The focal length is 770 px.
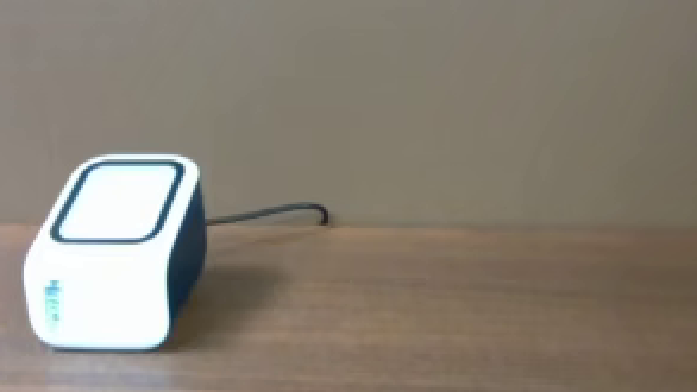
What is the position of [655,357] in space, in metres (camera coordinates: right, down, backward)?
(0.184, 0.097, -0.441)

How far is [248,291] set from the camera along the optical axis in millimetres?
554

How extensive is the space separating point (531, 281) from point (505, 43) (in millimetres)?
177

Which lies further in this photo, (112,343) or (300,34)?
(300,34)

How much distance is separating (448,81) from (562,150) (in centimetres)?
10.5

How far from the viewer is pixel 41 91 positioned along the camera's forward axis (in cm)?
64.8

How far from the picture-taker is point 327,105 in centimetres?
61.5

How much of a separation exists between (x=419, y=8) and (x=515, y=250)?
195 mm

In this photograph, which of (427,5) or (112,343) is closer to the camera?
(112,343)

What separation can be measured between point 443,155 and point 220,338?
0.23 m

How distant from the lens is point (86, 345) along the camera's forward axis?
48.9cm

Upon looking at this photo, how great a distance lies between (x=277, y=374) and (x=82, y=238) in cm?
15.0

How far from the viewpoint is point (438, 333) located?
484mm

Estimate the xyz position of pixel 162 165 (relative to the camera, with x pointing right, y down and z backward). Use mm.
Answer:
(-125, -20, -545)

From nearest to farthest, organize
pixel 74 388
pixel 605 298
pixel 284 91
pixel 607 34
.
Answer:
1. pixel 74 388
2. pixel 605 298
3. pixel 607 34
4. pixel 284 91

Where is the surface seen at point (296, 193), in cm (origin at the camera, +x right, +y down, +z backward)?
(-4.1, -0.1, -64.9)

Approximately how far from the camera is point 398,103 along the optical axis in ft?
1.98

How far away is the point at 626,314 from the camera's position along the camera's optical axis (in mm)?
490

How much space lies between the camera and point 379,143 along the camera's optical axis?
2.033 feet

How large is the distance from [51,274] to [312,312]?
0.535 feet

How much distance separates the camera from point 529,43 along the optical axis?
570mm

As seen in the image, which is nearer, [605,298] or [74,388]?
[74,388]

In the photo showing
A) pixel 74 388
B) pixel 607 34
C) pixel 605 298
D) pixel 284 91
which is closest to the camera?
pixel 74 388
